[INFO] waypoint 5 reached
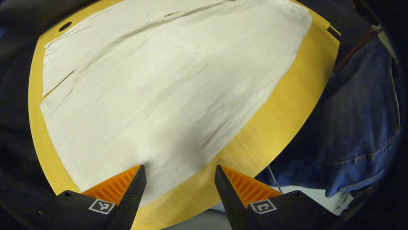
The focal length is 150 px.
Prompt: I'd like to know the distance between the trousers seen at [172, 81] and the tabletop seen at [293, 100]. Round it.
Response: About 7 inches.

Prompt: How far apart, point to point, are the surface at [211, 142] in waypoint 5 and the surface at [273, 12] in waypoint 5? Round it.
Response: About 16 inches.

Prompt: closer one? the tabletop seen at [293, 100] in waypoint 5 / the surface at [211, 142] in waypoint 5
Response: The surface at [211, 142] in waypoint 5.

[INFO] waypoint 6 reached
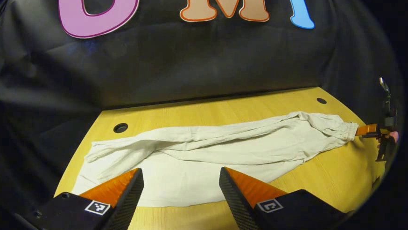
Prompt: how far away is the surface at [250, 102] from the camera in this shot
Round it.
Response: About 22 inches.

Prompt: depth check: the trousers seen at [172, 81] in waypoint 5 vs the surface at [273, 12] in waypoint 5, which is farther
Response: The surface at [273, 12] in waypoint 5.

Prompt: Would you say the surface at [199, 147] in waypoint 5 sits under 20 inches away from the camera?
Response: Yep.

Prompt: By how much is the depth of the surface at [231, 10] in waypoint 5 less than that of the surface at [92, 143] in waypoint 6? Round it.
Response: 5 inches.

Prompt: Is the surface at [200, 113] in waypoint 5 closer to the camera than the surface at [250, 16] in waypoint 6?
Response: Yep.

